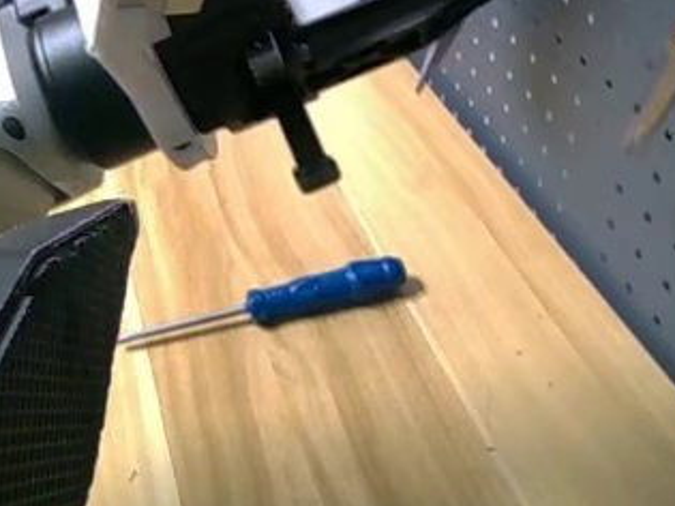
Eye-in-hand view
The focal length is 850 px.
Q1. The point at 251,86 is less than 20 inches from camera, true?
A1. Yes

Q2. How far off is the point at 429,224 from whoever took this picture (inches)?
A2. Looking through the camera, the point at 429,224 is about 20.2 inches away.

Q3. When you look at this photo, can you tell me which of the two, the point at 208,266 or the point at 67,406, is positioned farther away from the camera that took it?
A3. Checking the point at 208,266 against the point at 67,406, the farther from the camera turns out to be the point at 208,266.

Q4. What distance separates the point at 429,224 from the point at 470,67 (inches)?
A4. The estimated distance from the point at 470,67 to the point at 429,224 is 5.7 inches.

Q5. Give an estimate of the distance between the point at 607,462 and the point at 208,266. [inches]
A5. Measured in 3D, the distance from the point at 607,462 to the point at 208,266 is 9.4 inches.

